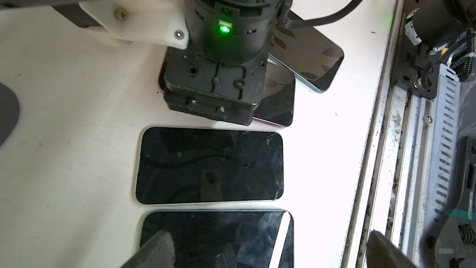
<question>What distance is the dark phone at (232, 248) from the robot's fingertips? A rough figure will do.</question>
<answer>About 14 cm.</answer>
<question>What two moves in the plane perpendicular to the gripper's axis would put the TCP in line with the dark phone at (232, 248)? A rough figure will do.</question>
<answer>Left: 4 cm / down: 11 cm.</answer>
